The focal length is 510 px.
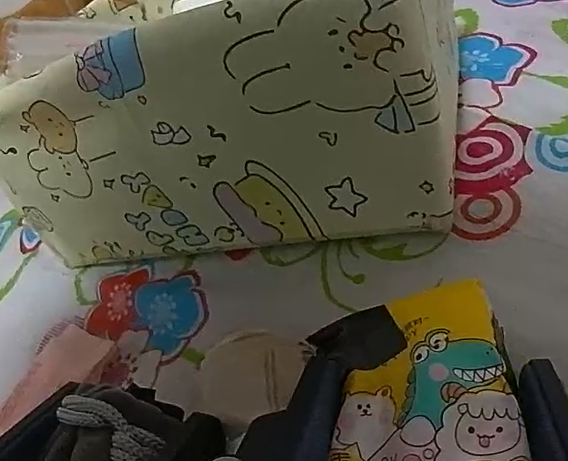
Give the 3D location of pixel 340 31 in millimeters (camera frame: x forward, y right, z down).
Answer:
(128, 13, -53)

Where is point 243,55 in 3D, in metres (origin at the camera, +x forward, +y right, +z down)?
(0.140, -0.014, -0.049)

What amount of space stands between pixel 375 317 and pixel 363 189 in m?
0.055

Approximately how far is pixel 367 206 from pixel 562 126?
0.103 m

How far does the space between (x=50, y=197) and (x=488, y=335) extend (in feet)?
0.590

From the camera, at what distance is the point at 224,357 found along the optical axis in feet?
0.510

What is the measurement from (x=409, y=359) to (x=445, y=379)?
0.010 meters

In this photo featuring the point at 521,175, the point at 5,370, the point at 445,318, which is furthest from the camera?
the point at 5,370

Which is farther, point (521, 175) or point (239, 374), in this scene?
point (521, 175)

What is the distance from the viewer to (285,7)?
0.127 m

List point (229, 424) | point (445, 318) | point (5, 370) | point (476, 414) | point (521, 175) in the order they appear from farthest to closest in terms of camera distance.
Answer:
point (5, 370), point (521, 175), point (229, 424), point (445, 318), point (476, 414)

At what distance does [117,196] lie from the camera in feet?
0.639

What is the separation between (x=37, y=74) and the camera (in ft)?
0.531

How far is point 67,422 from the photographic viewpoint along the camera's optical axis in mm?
128

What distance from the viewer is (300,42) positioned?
13.3 cm

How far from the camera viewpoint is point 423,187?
0.159 m

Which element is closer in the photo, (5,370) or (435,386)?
(435,386)

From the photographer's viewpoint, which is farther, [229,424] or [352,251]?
[352,251]

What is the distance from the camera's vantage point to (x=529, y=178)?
7.09 inches

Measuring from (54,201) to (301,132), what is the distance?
11.7 centimetres

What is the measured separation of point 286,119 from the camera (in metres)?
0.153

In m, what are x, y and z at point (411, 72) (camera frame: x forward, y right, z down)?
(0.133, 0.033, -0.044)

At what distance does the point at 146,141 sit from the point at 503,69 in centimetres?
19.0
